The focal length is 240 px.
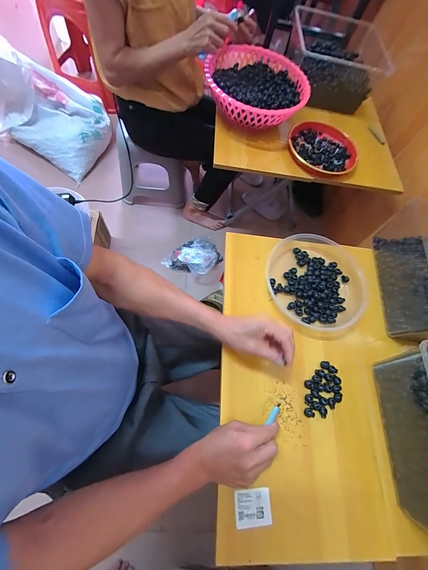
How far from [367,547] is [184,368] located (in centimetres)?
44.0

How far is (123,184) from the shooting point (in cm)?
112.5

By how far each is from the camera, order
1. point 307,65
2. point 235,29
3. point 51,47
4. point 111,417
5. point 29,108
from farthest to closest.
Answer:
point 51,47 > point 29,108 > point 307,65 > point 235,29 > point 111,417

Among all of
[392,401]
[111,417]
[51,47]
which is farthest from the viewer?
[51,47]

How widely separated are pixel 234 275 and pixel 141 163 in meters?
0.720

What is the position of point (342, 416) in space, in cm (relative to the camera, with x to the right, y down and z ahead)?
(24.5, 25.2, 46.5)

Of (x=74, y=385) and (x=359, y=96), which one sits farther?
(x=359, y=96)

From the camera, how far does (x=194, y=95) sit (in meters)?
0.851

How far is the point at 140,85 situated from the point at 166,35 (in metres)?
0.164

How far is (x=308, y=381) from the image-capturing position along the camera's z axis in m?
0.483

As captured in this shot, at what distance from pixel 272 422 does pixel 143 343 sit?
292 mm

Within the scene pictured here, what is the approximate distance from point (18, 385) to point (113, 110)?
1653mm

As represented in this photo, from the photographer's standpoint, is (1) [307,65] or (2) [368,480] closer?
(2) [368,480]

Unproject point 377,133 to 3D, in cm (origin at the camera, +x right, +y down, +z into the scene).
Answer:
(55.9, -52.0, 83.2)

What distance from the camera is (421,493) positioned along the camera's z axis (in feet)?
1.270

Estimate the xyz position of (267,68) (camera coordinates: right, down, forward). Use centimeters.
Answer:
(17.0, -68.6, 77.1)

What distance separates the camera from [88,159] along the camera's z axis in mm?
1171

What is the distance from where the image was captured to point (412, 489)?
404 mm

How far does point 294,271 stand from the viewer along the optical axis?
572 mm

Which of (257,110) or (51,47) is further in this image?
(51,47)

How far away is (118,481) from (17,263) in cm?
33.8

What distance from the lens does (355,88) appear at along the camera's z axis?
806 mm

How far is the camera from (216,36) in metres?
0.594
